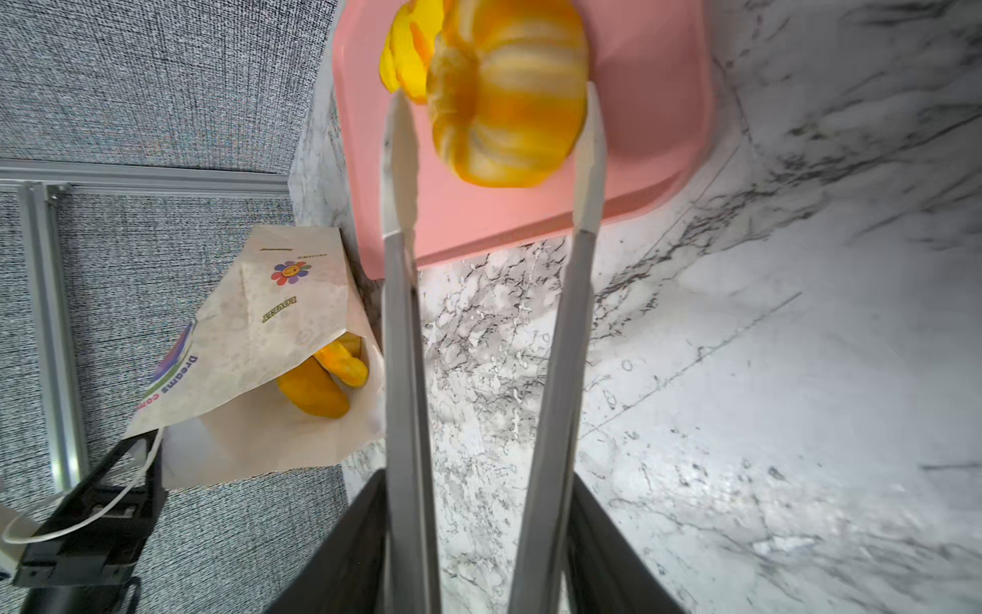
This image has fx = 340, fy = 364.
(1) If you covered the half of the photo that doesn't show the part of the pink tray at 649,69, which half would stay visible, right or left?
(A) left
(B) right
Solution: B
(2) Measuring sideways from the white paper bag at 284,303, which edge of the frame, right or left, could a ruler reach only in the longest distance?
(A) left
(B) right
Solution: B
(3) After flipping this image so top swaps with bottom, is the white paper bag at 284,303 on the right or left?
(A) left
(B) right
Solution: A
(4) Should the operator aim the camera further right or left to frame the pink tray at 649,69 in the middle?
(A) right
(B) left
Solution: A
